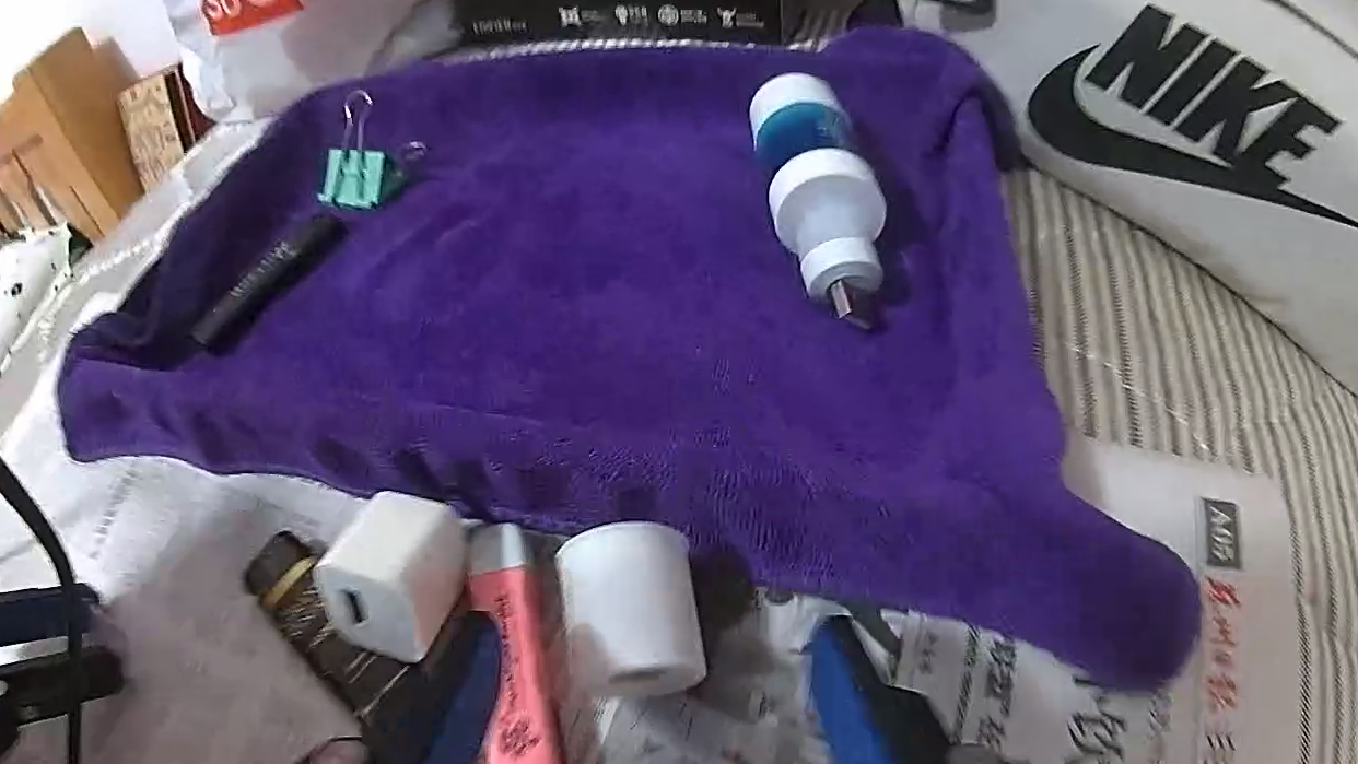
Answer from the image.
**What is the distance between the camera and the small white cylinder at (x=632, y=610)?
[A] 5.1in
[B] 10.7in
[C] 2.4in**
[A] 5.1in

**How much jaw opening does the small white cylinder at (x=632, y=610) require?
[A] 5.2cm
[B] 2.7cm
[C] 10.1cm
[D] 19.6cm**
[B] 2.7cm

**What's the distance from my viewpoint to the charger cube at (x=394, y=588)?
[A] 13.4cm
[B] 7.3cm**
[A] 13.4cm

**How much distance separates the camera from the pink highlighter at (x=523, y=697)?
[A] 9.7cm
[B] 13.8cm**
[B] 13.8cm

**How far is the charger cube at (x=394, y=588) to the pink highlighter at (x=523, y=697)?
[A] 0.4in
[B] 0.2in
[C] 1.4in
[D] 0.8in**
[C] 1.4in

